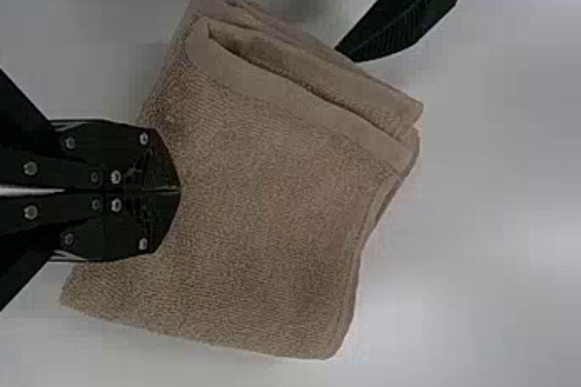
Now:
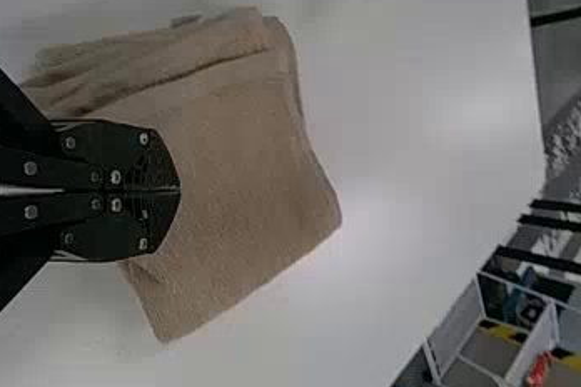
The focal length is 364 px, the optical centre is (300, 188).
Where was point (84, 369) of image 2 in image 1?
out of view
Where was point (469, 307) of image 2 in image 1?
out of view
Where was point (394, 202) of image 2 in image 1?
[421, 367]
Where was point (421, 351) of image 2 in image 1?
out of view
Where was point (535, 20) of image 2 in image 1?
out of view
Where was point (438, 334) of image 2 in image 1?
out of view
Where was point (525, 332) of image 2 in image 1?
out of view
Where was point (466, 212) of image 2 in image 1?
out of view
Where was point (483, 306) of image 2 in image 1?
out of view
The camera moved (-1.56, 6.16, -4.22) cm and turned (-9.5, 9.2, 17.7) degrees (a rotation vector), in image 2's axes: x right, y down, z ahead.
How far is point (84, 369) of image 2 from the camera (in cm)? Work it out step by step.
Match in image 1: out of view, so can't triangulate
Depth ≈ 24.8 cm
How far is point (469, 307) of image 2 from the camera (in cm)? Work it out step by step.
Match in image 1: out of view, so can't triangulate
Depth ≈ 215.4 cm
